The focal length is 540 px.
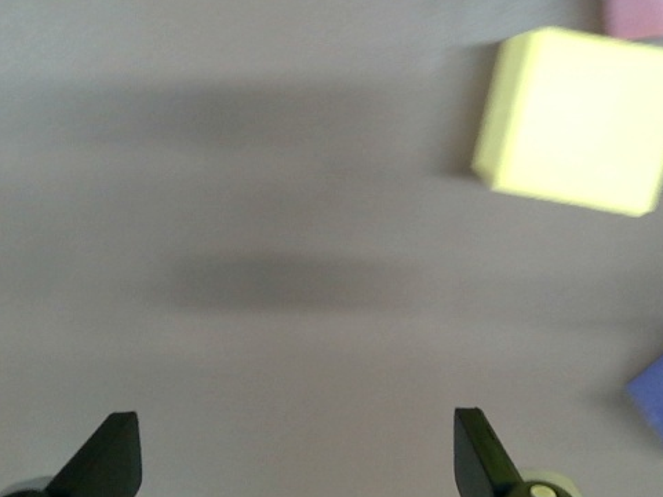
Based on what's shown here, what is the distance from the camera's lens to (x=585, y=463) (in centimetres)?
31.1

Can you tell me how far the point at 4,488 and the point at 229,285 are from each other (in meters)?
0.227

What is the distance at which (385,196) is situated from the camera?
0.900ft

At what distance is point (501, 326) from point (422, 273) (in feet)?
0.172

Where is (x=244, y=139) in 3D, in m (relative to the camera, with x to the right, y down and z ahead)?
(-0.045, -0.056, 0.273)

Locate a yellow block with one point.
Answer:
[583, 119]

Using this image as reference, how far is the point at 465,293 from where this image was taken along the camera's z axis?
287 millimetres

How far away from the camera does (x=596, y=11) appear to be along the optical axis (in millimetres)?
238

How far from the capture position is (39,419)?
1.130 ft

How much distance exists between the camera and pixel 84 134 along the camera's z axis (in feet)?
0.921

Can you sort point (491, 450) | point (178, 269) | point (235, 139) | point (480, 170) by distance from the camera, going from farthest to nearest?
1. point (178, 269)
2. point (235, 139)
3. point (480, 170)
4. point (491, 450)

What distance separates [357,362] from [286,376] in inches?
1.70

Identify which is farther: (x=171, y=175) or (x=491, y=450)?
(x=171, y=175)

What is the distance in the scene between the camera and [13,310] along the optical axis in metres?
0.321

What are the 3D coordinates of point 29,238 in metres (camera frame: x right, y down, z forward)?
(-0.173, -0.006, 0.304)

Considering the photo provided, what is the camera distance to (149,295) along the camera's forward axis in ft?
1.008

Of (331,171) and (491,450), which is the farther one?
(331,171)
